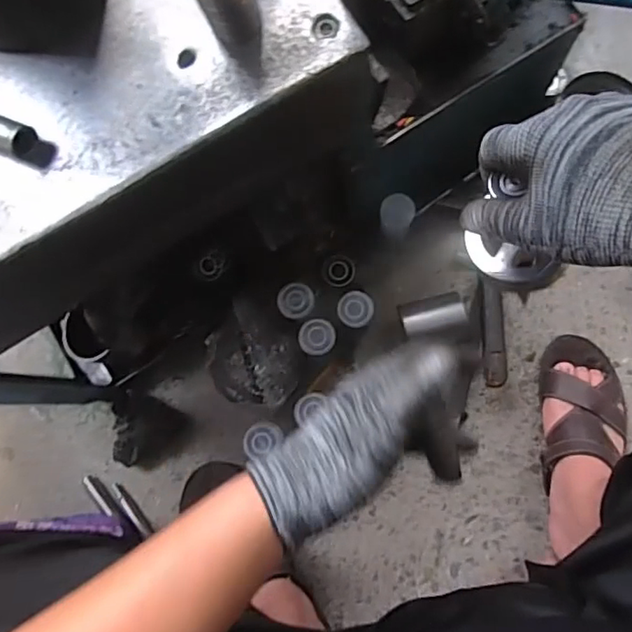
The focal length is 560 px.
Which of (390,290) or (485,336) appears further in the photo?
(390,290)

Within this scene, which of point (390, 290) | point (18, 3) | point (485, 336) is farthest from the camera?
point (390, 290)

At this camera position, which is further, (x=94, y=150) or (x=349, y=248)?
(x=349, y=248)

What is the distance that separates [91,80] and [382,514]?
2.009ft

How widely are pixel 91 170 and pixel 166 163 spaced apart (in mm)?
54

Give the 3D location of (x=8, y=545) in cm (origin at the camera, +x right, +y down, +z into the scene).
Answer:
(-18.4, 13.8, 38.0)

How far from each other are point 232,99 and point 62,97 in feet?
0.396

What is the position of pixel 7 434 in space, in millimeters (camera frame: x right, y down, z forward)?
(-413, 156, 834)

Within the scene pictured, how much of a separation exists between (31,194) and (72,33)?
0.394ft

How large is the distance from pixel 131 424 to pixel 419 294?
0.429m

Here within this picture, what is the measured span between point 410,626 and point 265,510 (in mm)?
190

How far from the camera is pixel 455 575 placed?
74.3cm

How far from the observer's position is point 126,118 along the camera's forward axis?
0.401 metres

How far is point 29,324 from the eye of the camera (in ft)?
1.635

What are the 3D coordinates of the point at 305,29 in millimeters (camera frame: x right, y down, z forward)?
(-7, -212, 400)

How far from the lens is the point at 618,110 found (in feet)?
0.909

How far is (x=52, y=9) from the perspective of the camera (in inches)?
15.26

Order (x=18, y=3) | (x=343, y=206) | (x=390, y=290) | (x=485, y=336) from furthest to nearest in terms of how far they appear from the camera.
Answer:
(x=390, y=290), (x=485, y=336), (x=343, y=206), (x=18, y=3)

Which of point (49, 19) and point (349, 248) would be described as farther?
point (349, 248)

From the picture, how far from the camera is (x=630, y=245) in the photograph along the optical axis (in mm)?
262

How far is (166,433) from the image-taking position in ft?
2.626

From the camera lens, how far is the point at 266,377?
29.94 inches

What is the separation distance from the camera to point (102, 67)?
413mm
